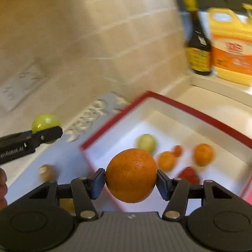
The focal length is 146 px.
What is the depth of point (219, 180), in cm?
21.5
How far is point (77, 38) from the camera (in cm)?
37.7
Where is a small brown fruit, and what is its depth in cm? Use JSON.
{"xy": [47, 172], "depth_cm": 35.5}
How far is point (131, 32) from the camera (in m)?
0.280
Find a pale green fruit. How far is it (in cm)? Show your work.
Location: (146, 143)
Edges: (137, 138), (157, 147)
Apparent size = √((157 − 137)² + (147 − 138)²) = 22 px
Actual size ≈ 4.3 cm
Depth = focal length × actual size / apparent size = 146 × 4.3 / 22 = 28.5 cm
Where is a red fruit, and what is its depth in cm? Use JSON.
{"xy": [188, 174], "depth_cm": 21.1}
